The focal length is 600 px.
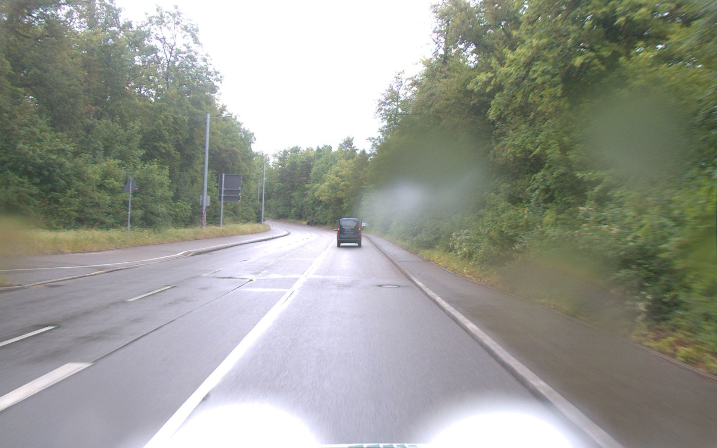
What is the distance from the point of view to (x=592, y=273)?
403 inches

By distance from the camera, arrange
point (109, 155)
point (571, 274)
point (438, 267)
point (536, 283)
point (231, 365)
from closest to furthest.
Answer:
point (231, 365) → point (571, 274) → point (536, 283) → point (438, 267) → point (109, 155)

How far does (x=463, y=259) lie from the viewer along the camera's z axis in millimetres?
19772

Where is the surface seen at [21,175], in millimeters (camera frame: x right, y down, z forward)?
(-14629, -1833, 25759)

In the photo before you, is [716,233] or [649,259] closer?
[716,233]

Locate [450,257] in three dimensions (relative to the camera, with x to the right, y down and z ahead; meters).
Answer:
(3.41, 1.40, 23.91)

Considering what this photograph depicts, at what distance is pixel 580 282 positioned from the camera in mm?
10869

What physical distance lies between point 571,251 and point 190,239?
30968 millimetres

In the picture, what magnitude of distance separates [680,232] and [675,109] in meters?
3.25

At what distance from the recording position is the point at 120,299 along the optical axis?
12050 mm

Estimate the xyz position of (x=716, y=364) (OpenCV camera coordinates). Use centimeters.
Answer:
(376, 147, 645)

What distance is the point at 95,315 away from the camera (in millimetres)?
10037

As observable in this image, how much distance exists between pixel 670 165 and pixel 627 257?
1867 mm

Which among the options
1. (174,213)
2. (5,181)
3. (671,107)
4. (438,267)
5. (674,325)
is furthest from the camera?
(174,213)

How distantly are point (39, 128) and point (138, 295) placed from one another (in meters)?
18.8

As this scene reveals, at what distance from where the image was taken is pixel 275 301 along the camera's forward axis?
12.4 metres

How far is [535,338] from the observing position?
802 centimetres

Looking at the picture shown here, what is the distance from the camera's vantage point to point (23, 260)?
19.9 meters

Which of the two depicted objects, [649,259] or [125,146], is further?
[125,146]

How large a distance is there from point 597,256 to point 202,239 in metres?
35.4

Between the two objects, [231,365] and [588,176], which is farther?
[588,176]

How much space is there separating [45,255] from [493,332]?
61.6ft

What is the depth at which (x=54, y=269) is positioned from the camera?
17.5 metres
